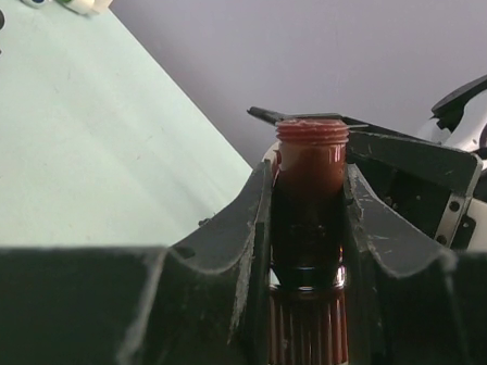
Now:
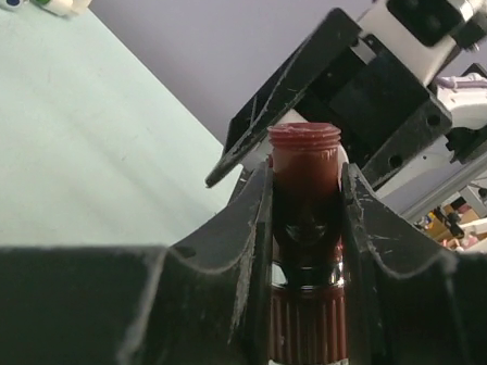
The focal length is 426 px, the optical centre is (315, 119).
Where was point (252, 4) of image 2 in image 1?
[269, 10]
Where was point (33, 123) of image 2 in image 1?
[53, 119]
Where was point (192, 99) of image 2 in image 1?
[205, 101]
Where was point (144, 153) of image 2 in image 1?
[157, 153]
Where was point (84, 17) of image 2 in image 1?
[104, 17]
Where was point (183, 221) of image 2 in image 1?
[193, 221]
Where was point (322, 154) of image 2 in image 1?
moved
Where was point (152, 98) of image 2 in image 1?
[167, 98]
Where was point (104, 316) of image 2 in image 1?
on the gripper
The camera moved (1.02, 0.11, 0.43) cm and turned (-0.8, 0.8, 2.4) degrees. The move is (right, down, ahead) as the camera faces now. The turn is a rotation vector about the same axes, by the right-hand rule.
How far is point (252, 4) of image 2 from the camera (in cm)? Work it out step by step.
Same point in image 1: (269, 10)
Lens distortion: small
With the camera's turn undone = (269, 10) rotated by (0.8, -0.8, -2.4) degrees = (258, 6)
Shift in x = 258 - 252 = 6 px, too small to triangulate
Depth by eye ~ 82.6 cm
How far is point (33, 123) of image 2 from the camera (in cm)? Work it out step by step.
Same point in image 1: (53, 119)
Lens distortion: small
With the camera's turn undone = (53, 119) rotated by (0.8, -0.8, -2.4) degrees = (45, 124)
Shift in x = 45 - 33 = 12 px
Pixels from centre = 45 - 315 = -270 px
Depth = (focal length * move right - pixels from centre * move ahead) / shift = (426 * 1.02 - (-270) * 0.43) / 12 = (434.52 - (-116.1)) / 12 = 550.62 / 12 = 45.9 cm
